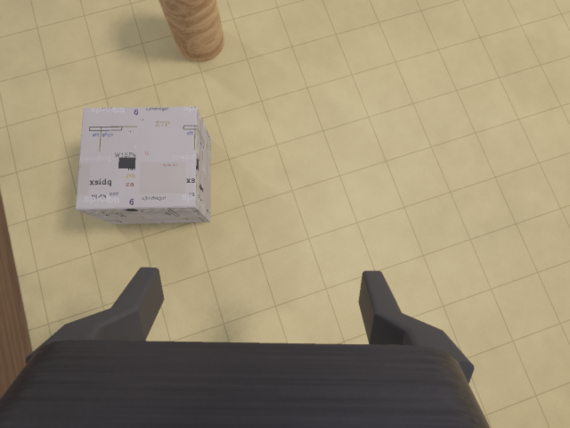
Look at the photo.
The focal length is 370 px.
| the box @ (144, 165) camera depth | 22.0 cm |
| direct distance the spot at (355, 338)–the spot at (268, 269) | 7.7 cm |
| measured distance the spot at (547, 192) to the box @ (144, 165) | 29.0 cm |
